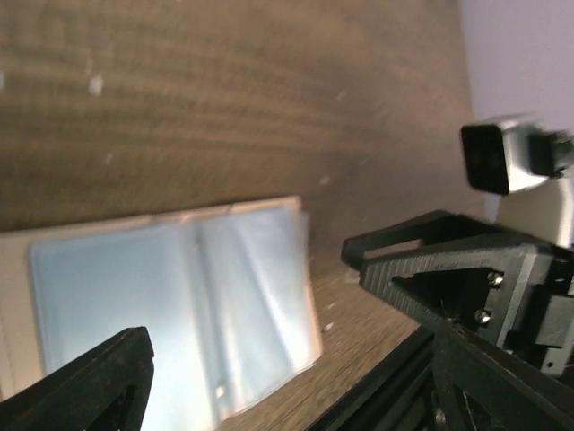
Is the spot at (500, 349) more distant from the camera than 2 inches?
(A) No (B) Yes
(B) Yes

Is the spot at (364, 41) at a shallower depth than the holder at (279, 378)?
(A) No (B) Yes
(A) No

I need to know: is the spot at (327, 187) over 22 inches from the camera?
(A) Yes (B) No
(B) No

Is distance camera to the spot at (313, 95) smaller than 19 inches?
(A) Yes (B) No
(A) Yes

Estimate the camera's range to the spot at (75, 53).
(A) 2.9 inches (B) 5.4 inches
(B) 5.4 inches

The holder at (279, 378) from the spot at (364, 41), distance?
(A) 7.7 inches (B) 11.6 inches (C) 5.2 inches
(B) 11.6 inches

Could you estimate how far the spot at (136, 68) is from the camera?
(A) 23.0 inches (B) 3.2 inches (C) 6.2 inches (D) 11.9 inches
(C) 6.2 inches

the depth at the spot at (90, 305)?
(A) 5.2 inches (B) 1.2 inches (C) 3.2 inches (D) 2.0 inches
(A) 5.2 inches

